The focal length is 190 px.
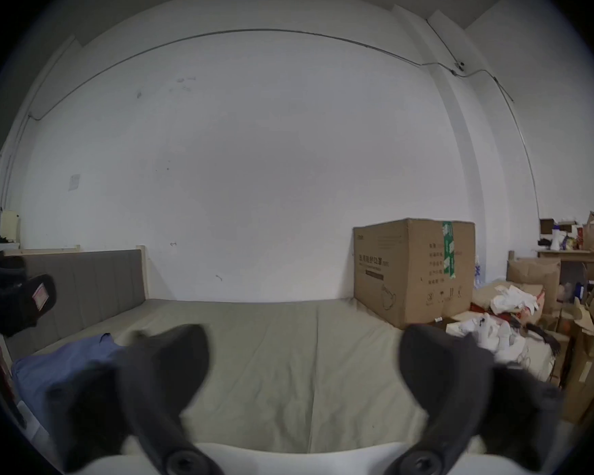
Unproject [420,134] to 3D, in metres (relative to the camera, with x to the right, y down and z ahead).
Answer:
(1.190, -1.004, 1.444)

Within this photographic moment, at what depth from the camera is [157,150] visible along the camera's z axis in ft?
3.797

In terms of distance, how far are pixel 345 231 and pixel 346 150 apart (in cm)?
61.4

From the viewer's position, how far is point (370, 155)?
1.359 metres

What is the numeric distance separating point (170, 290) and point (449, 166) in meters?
2.708

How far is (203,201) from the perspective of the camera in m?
1.201

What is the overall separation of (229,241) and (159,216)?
0.571 m

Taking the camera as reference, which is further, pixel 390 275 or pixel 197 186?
pixel 197 186

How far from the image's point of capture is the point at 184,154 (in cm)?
118.6

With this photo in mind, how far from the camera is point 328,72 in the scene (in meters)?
1.345

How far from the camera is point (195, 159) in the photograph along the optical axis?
119.7cm

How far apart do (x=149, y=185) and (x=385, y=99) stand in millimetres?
2169

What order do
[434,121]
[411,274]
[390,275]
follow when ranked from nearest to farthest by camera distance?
[411,274] < [390,275] < [434,121]

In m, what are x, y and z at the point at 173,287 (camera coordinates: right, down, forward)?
(-0.873, 0.349, 1.159)

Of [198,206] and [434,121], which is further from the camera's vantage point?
[434,121]

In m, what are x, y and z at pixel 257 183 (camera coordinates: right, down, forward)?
(-0.263, -0.363, 1.249)

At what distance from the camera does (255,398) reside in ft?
1.196

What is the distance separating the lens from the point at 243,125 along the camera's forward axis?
1.245 metres

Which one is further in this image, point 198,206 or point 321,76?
point 321,76

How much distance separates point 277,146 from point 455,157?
1.876 m

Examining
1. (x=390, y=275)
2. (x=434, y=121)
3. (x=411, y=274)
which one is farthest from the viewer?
(x=434, y=121)

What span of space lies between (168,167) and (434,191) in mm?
2219

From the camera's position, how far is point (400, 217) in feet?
4.511
